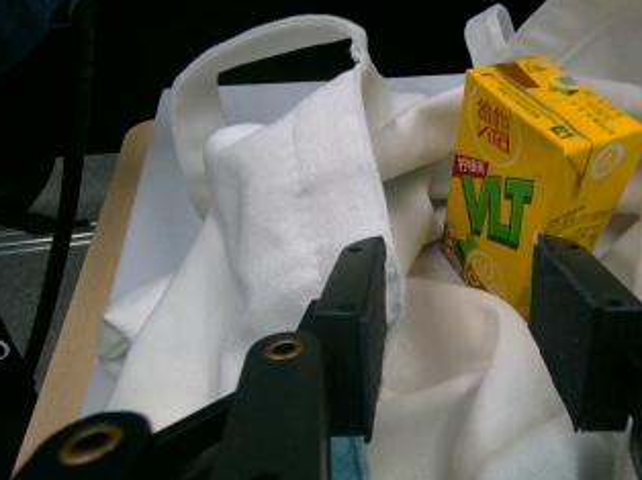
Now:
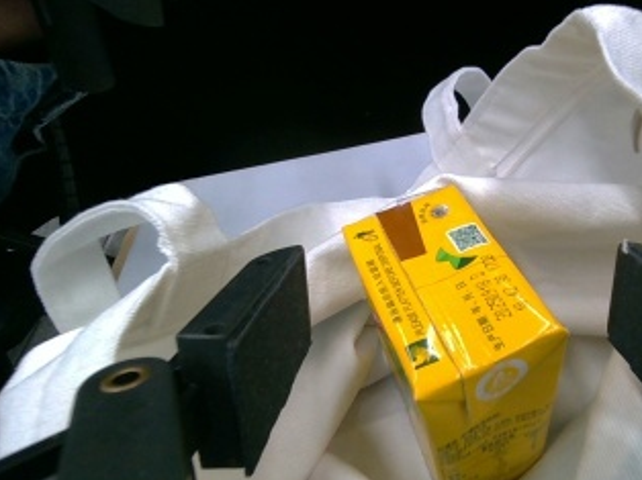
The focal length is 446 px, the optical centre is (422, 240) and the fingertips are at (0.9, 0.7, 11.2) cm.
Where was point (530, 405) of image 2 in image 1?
[604, 204]
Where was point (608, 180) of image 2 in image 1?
[630, 83]
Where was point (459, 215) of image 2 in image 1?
[555, 70]
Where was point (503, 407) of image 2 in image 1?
[592, 197]
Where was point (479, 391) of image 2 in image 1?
[594, 166]
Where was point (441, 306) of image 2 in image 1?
[564, 112]
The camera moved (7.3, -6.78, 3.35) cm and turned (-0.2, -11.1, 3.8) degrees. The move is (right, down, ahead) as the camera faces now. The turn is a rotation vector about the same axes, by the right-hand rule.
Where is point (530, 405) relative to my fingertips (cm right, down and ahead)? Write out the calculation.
Same point in image 1: (604, 204)
Lens distortion: small
With the camera's turn undone = (604, 204) rotated by (0.2, 11.1, -3.8) degrees = (712, 182)
Parallax in y = 182 - 405 = -223 px
Pixels from centre = 182 - 240 = -58 px
Depth = (focal length × move down - pixels from centre × move ahead) / parallax = (446 × (-6.78) - (-58) × 3.35) / (-223) = (-3023.88 - (-194.3)) / (-223) = -2829.58 / (-223) = 12.7 cm
Right of the camera = (x - centre x) × depth / focal length = (530 - 422) × 12.7 / 446 = 3.1 cm
Down from the camera = (y - centre y) × depth / focal length = (405 - 240) × 12.7 / 446 = 4.7 cm
Offset = (right, down, depth) - fingertips = (3.1, 4.7, 12.7) - (0.9, 0.7, 11.2) = (2.2, 4.0, 1.5) cm
Would closing now pinch that exact spot? no
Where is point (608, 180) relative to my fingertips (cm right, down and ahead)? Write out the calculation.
Same point in image 1: (630, 83)
Lens distortion: small
With the camera's turn undone = (630, 83) rotated by (0.2, 11.1, -3.8) degrees = (735, 44)
Parallax in y = 44 - 180 = -136 px
Pixels from centre = 44 - 240 = -196 px
Depth = (focal length × move down - pixels from centre × move ahead) / parallax = (446 × (-6.78) - (-196) × 3.35) / (-136) = (-3023.88 - (-656.6)) / (-136) = -2367.28 / (-136) = 17.4 cm
Right of the camera = (x - centre x) × depth / focal length = (608 - 422) × 17.4 / 446 = 7.3 cm
Down from the camera = (y - centre y) × depth / focal length = (180 - 240) × 17.4 / 446 = -2.3 cm
Offset = (right, down, depth) - fingertips = (7.3, -2.3, 17.4) - (0.9, 0.7, 11.2) = (6.4, -3.0, 6.2) cm
Would closing now pinch that exact spot? no
